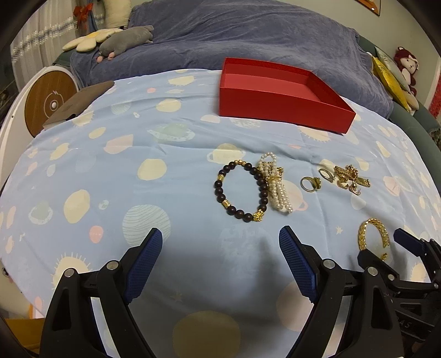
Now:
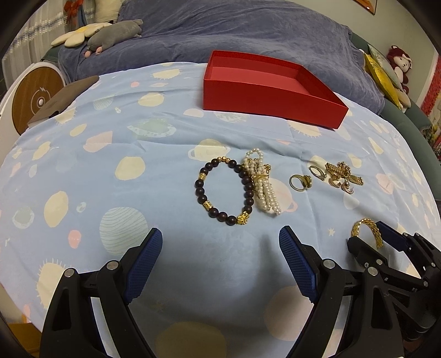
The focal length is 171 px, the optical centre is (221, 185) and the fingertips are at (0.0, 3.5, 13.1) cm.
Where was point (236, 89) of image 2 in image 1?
[250, 97]
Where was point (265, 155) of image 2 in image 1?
[278, 159]
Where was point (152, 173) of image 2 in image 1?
[173, 174]
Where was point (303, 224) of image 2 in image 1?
[313, 222]
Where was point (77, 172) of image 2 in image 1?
[98, 172]
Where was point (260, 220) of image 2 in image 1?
[274, 217]
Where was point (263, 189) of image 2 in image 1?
[276, 190]
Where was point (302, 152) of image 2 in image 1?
[312, 156]
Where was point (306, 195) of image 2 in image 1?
[316, 196]
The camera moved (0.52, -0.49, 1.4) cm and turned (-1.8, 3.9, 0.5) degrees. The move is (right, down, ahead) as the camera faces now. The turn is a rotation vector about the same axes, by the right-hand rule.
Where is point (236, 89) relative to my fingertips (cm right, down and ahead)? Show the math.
Same point in image 1: (250, 97)
Lens distortion: too large to triangulate
Depth ~ 20.7 cm
Right of the camera ~ 2.0 cm
Down from the camera ~ -13.0 cm
From the fingertips = (right, down, depth) - fingertips = (2.0, -13.0, 20.7) - (0.0, 3.5, 13.1) = (2.0, -16.5, 7.6) cm
Between the fingers? no
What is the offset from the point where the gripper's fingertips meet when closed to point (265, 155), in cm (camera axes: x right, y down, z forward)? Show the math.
Same point in image 1: (278, 159)
Lens distortion: small
With the camera's turn undone = (278, 159) rotated by (1.8, -3.9, -0.5) degrees = (265, 154)
Parallax in y = 154 - 155 = -1 px, too small to triangulate
Depth ~ 19.0 cm
Right of the camera ~ 5.1 cm
Down from the camera ~ -3.4 cm
From the fingertips = (right, down, depth) - fingertips = (5.1, -3.4, 19.0) - (0.0, 3.5, 13.1) = (5.1, -6.9, 5.9) cm
Between the fingers? no
